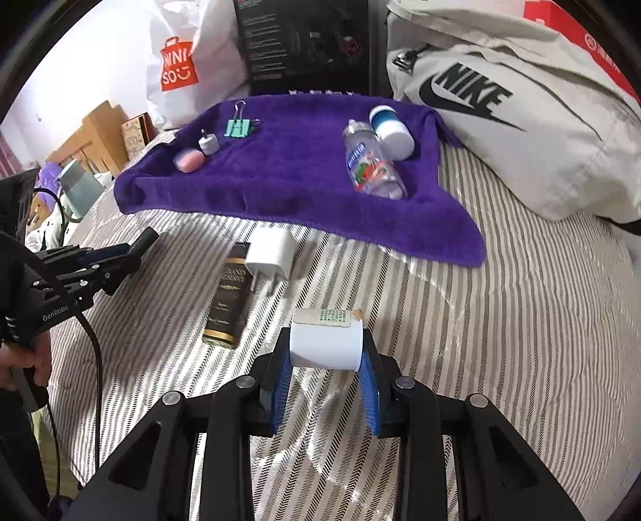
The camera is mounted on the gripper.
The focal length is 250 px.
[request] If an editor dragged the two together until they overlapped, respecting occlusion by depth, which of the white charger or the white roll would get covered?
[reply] the white charger
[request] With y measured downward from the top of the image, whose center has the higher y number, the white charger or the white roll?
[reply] the white roll
